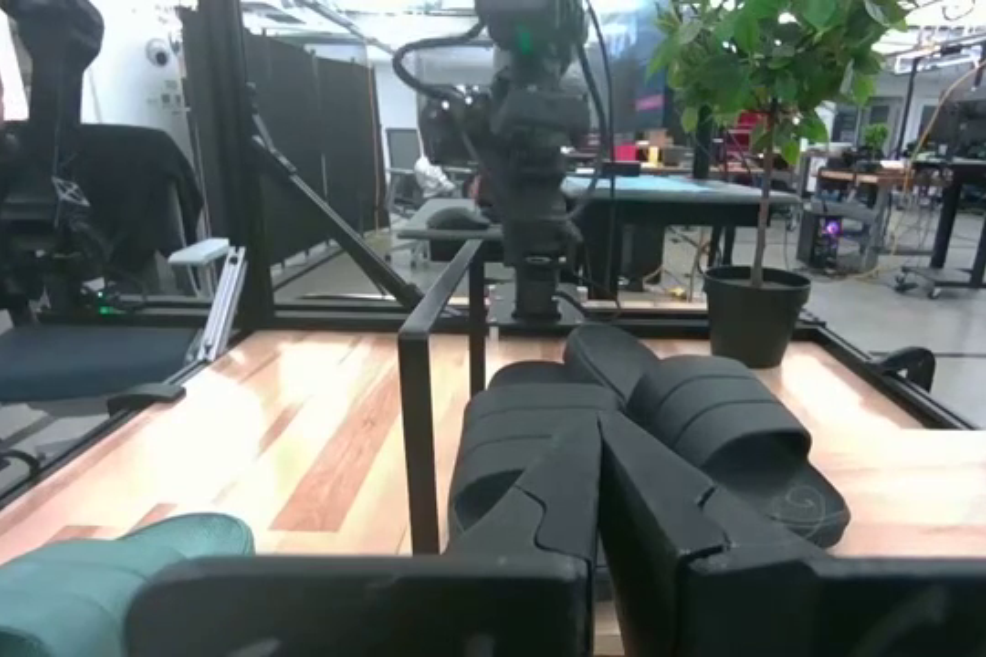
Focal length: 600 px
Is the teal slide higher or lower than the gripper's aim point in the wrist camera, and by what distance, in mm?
down: 129

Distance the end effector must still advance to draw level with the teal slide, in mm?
84

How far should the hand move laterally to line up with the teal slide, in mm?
left: 209

